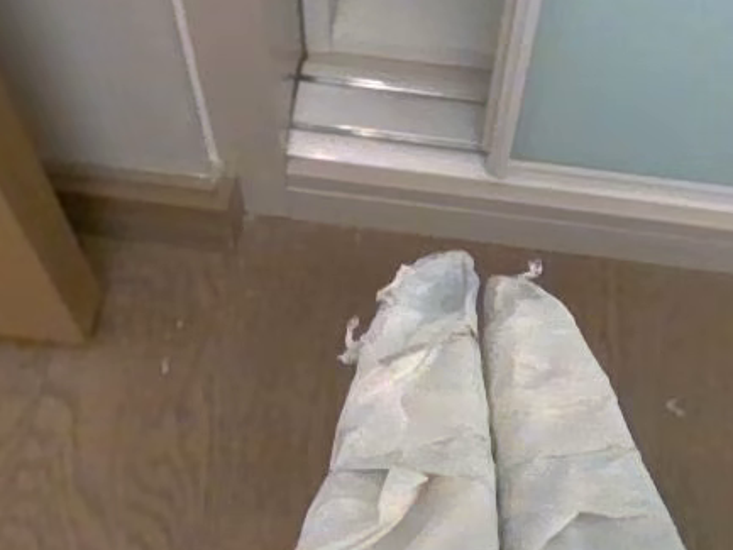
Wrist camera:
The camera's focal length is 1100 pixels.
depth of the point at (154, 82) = 68.6 centimeters.
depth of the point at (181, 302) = 80.9 centimeters.
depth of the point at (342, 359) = 78.6 centimeters.
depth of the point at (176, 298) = 81.0 centimeters.
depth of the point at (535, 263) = 81.4 centimeters.
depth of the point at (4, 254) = 65.4 centimeters.
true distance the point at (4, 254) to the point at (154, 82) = 14.0 centimeters.
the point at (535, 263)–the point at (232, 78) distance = 26.6 centimeters.
